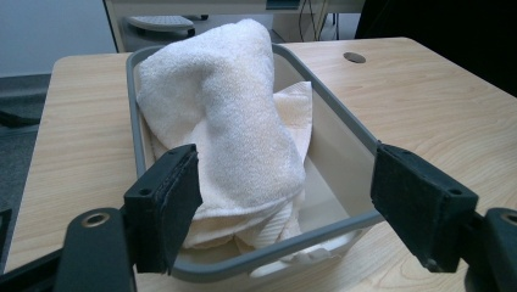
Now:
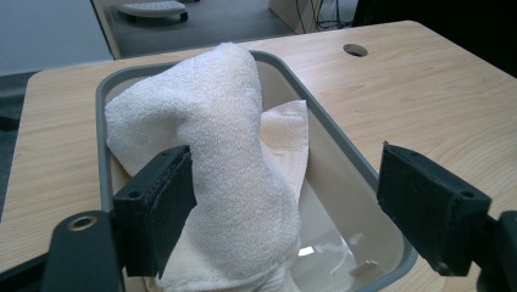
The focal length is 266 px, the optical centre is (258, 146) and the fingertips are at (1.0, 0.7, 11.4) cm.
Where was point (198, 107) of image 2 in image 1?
[224, 60]
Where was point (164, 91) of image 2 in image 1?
[194, 49]
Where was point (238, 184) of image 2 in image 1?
[255, 124]
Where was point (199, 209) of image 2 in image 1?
[219, 148]
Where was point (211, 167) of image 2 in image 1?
[233, 109]
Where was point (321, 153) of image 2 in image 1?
[324, 130]
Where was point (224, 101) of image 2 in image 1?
[246, 59]
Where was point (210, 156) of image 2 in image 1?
[232, 101]
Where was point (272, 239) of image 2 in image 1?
[282, 173]
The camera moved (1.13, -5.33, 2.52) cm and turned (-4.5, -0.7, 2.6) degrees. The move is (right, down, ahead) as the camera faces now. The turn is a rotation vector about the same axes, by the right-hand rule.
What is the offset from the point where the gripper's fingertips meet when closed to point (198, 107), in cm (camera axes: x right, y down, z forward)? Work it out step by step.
In image 1: (224, 60)
Lens distortion: small
With the camera's turn undone = (224, 60) rotated by (4.5, 0.7, -2.6) degrees = (222, 38)
Parallax in y = 38 - 107 = -69 px
Pixels from centre = 38 - 146 = -108 px
Depth = (focal length · move down - pixels from centre · move ahead) / parallax = (266 · (-5.33) - (-108) · 2.52) / (-69) = (-1417.78 - (-272.16)) / (-69) = -1145.62 / (-69) = 16.6 cm
Right of the camera = (x - centre x) · depth / focal length = (198 - 258) · 16.6 / 266 = -3.7 cm
Down from the camera = (y - centre y) · depth / focal length = (107 - 146) · 16.6 / 266 = -2.4 cm
From the fingertips = (right, down, depth) - fingertips = (-3.7, -2.4, 16.6) - (1.0, 0.7, 11.4) = (-4.7, -3.1, 5.2) cm
Between the fingers? no
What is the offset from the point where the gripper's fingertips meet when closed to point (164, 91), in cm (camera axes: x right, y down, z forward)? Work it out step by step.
In image 1: (194, 49)
Lens distortion: small
With the camera's turn undone = (194, 49) rotated by (4.5, 0.7, -2.6) degrees = (190, 28)
Parallax in y = 28 - 91 = -63 px
Pixels from centre = 28 - 146 = -118 px
Depth = (focal length · move down - pixels from centre · move ahead) / parallax = (266 · (-5.33) - (-118) · 2.52) / (-63) = (-1417.78 - (-297.36)) / (-63) = -1120.42 / (-63) = 17.8 cm
Right of the camera = (x - centre x) · depth / focal length = (164 - 258) · 17.8 / 266 = -6.3 cm
Down from the camera = (y - centre y) · depth / focal length = (91 - 146) · 17.8 / 266 = -3.7 cm
From the fingertips = (right, down, depth) - fingertips = (-6.3, -3.7, 17.8) - (1.0, 0.7, 11.4) = (-7.3, -4.4, 6.4) cm
Between the fingers? no
